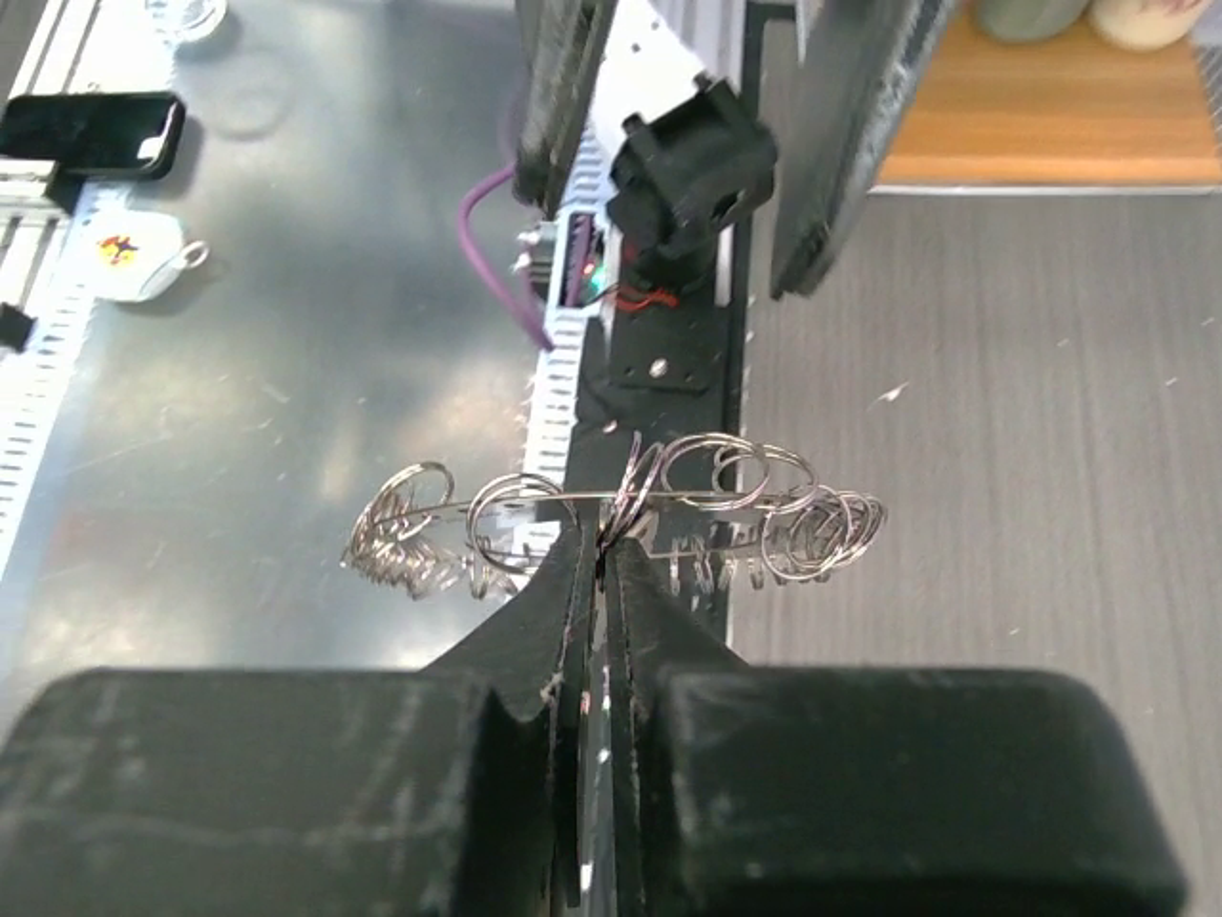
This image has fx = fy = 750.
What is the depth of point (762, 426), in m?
0.498
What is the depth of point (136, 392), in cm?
51.6
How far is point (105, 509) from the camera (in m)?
0.493
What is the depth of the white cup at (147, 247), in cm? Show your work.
Real span ≈ 6.3 cm
Edges: (147, 213), (147, 298)
Span in the image = 298 - 213 = 85 px
Distance from the camera = focal length * real span / span in the image = 750 * 6.3 / 85 = 55.6 cm
